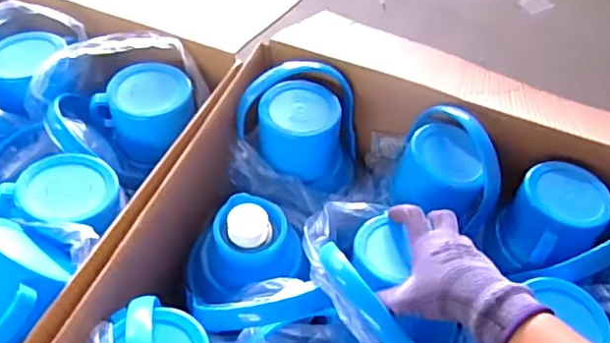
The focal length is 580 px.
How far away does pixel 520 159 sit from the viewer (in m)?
0.760

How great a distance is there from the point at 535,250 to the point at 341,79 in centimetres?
32.1

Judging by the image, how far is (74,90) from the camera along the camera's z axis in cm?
75.9

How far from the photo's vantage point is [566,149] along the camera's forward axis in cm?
72.9

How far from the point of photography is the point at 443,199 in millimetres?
664

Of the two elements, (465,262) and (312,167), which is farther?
(312,167)

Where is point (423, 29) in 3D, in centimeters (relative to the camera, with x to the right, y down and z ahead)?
(34.3, -40.8, 165.6)

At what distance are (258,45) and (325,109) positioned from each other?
0.442ft

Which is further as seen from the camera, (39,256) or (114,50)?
(114,50)

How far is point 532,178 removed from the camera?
26.50 inches

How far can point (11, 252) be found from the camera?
51.6cm

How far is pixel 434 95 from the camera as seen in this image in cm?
73.3

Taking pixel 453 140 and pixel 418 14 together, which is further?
pixel 418 14

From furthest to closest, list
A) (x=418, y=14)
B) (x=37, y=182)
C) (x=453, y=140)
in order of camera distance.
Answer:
(x=418, y=14) → (x=453, y=140) → (x=37, y=182)

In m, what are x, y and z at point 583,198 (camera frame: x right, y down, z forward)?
(0.319, 0.030, 0.650)

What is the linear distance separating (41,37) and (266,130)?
0.320 metres

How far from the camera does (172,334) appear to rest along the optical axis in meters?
0.514

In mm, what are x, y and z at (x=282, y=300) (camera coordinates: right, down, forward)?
(-22, 129, 576)

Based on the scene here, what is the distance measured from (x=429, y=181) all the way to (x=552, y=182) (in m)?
0.144

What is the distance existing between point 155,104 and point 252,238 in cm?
21.2

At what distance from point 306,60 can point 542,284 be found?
414 mm

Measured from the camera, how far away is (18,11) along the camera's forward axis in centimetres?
74.1

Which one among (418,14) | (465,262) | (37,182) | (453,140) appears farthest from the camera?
(418,14)
